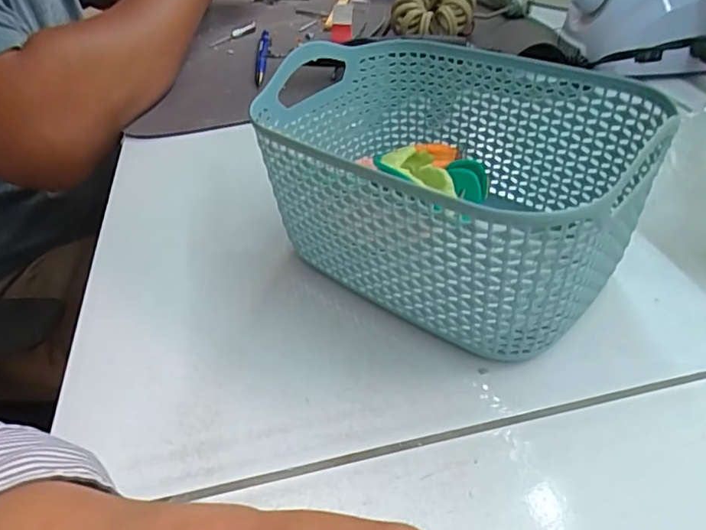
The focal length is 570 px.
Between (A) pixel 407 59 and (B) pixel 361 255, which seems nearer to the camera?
(B) pixel 361 255

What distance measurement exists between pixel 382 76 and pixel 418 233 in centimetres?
13.6

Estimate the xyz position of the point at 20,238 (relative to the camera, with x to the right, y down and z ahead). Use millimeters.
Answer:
(-360, -28, 605)

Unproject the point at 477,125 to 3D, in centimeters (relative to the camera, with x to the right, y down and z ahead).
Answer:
(6.6, -7.4, 30.2)

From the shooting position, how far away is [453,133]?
1.021ft

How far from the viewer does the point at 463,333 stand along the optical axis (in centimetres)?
23.0

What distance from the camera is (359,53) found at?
30.0 centimetres

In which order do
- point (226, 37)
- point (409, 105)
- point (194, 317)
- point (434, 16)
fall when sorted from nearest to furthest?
1. point (194, 317)
2. point (409, 105)
3. point (434, 16)
4. point (226, 37)

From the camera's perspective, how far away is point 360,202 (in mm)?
219

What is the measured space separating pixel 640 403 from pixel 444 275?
3.56 inches

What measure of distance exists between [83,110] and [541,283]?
37.1cm

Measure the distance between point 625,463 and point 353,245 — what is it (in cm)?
13.0

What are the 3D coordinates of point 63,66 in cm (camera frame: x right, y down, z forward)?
(-21.3, -14.6, 41.1)

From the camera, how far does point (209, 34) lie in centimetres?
59.1

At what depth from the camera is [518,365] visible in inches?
9.28

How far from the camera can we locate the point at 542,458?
0.669ft

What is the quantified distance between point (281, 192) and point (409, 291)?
2.96 inches

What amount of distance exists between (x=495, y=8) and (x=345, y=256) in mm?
421

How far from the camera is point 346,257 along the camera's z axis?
25.2 cm

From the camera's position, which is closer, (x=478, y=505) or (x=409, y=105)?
(x=478, y=505)

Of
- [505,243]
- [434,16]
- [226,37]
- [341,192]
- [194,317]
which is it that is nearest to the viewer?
[505,243]

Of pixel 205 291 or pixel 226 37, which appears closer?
pixel 205 291

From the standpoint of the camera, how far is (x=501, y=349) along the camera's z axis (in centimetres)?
22.6
